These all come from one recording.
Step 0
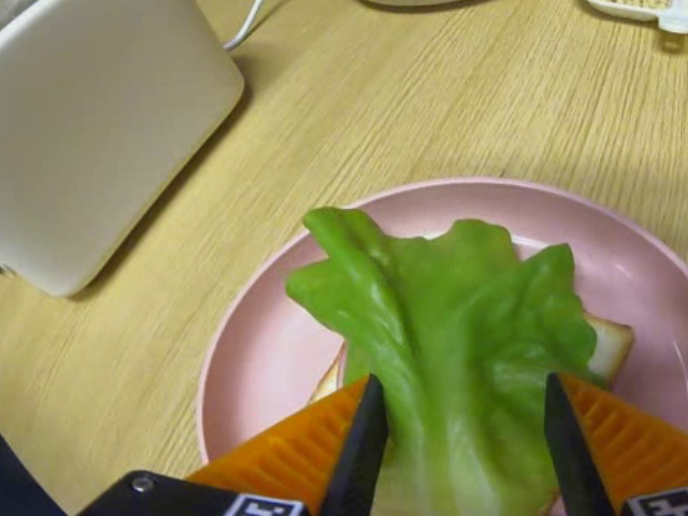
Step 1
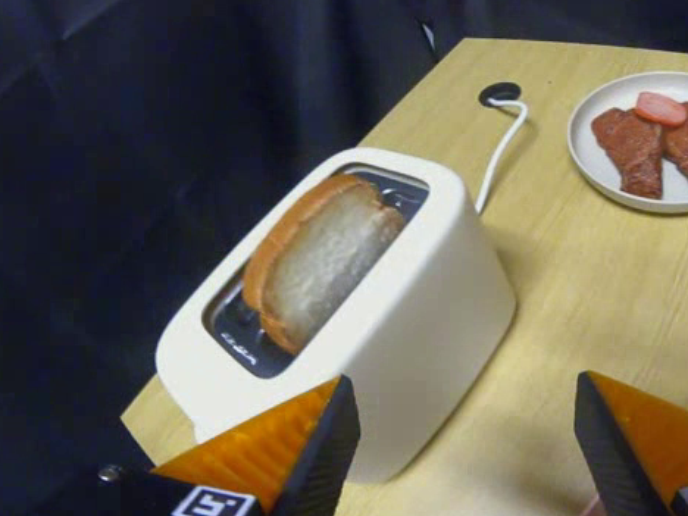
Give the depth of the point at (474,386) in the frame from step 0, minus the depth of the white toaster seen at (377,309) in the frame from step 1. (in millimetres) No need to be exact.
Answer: -100
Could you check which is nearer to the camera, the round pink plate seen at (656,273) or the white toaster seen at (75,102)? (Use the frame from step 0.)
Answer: round pink plate
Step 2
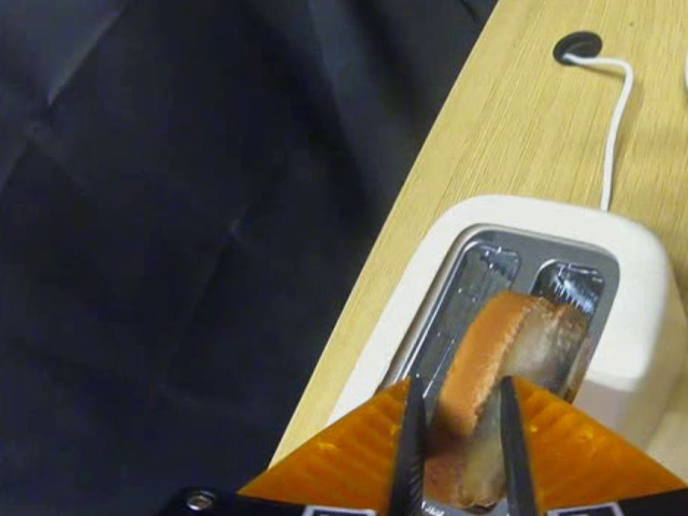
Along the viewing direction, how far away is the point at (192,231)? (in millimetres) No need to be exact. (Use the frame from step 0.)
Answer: 290
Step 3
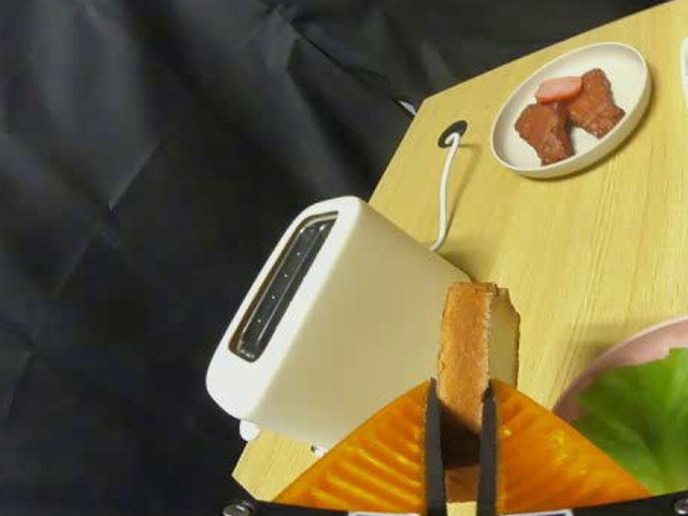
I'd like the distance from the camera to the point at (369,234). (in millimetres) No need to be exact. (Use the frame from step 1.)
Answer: 241
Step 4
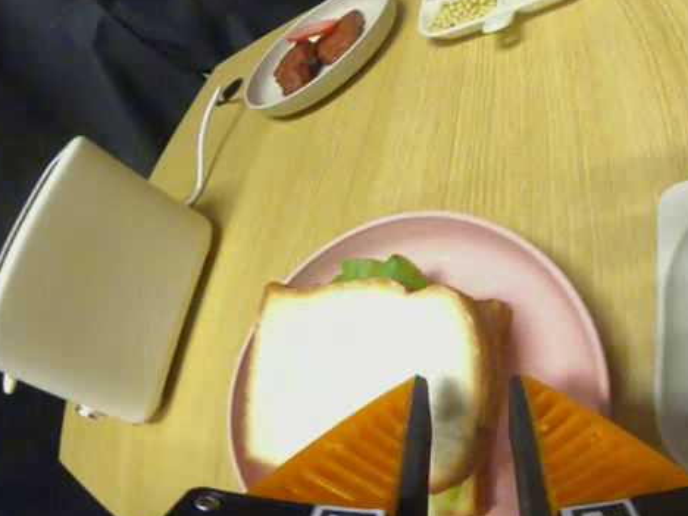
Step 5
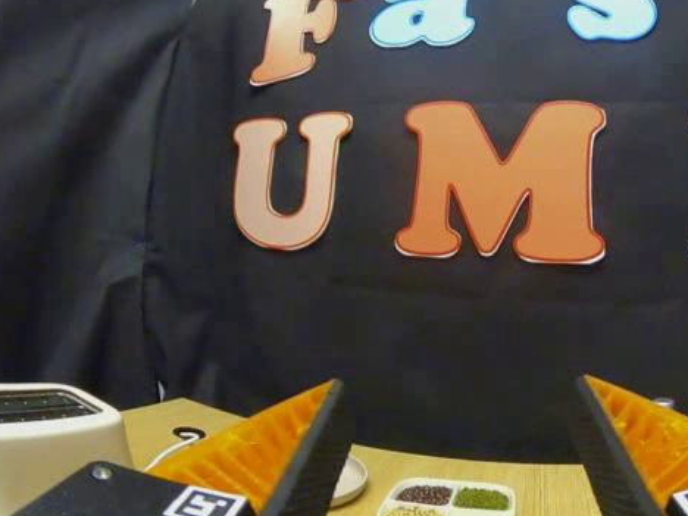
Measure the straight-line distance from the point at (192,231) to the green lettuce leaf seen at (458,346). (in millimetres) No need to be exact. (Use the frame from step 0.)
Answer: 205
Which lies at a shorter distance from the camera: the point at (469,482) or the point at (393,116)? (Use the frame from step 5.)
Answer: point at (469,482)
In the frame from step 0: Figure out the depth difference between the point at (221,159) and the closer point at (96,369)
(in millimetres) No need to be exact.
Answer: 56
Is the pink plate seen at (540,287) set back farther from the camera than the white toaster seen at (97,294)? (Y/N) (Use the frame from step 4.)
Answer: N
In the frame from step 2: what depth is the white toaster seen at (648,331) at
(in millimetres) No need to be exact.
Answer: 146
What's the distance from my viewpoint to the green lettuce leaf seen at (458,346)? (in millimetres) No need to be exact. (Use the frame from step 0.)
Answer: 135
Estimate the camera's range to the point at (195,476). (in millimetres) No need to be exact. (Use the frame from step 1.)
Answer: 96
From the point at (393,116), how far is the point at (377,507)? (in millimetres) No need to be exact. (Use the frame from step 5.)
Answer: 788
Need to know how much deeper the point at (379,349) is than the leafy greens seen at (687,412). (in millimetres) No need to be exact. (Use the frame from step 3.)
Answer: 166
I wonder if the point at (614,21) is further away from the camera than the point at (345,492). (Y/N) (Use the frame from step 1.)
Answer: Y
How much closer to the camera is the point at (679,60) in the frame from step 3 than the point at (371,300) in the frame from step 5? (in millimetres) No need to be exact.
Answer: 546
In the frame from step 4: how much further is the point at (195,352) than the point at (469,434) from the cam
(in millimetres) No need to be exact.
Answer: 218
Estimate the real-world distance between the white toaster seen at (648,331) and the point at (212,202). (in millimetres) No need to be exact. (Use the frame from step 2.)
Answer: 665
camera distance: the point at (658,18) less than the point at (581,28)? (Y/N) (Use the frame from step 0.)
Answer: Y
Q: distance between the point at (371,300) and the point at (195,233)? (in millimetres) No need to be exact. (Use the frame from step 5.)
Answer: 512
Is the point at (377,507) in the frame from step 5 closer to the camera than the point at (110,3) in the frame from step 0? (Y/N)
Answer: N
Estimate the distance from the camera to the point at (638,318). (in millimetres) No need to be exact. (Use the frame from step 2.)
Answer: 148
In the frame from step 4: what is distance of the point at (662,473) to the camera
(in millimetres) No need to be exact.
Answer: 80
